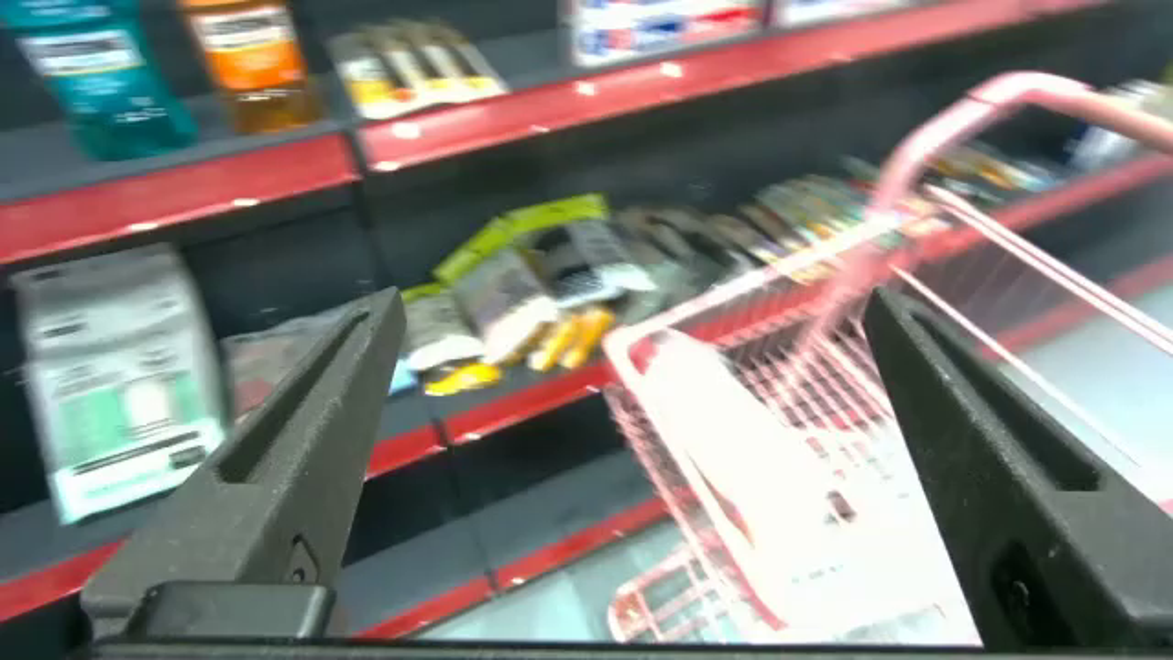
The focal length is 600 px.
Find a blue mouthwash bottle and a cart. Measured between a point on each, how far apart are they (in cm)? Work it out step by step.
Blue mouthwash bottle: at (79, 37), depth ≈ 44.1 cm
Cart: at (772, 488), depth ≈ 45.9 cm
Gap in the image plane ≈ 61.6 cm
Depth gap = 45.9 - 44.1 = 1.8 cm
Distance = √(gap in the image plane² + depth gap²) = √(61.6² + 1.8²) = 61.6 cm
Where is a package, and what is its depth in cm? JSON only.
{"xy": [120, 367], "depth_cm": 76.7}
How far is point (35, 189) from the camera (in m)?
0.474
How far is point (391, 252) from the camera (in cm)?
97.0
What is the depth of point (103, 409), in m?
0.753
